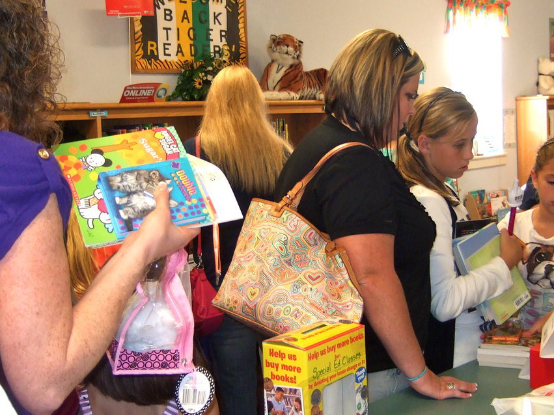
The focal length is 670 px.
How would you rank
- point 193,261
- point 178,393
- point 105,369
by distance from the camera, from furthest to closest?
point 193,261, point 105,369, point 178,393

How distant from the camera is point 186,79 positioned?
3390mm

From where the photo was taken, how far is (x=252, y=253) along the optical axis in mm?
1431

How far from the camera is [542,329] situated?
1.56 m

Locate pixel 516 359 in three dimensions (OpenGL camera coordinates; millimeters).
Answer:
(575, -364, -1597)

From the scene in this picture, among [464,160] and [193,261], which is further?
[193,261]

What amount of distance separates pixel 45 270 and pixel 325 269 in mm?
680

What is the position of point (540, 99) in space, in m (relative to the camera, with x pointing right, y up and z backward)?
(2.32, 0.95, -5.78)

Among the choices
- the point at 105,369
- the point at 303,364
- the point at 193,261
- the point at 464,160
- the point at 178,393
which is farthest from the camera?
the point at 193,261

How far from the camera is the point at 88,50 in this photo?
331 cm

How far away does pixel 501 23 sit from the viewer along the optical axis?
5.69 metres

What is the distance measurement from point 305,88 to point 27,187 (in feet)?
9.91

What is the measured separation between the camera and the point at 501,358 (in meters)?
1.61

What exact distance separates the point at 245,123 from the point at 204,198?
4.73 ft

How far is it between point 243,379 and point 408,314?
1.12 metres

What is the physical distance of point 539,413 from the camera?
45.7 inches

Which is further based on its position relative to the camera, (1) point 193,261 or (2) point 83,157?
(1) point 193,261

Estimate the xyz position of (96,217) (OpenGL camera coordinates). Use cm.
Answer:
(-28, -2, -105)

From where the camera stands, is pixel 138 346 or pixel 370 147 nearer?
pixel 138 346

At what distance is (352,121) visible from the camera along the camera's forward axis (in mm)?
1552

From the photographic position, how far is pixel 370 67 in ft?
5.00

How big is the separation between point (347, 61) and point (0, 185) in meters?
0.94

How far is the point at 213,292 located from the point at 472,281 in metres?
0.75
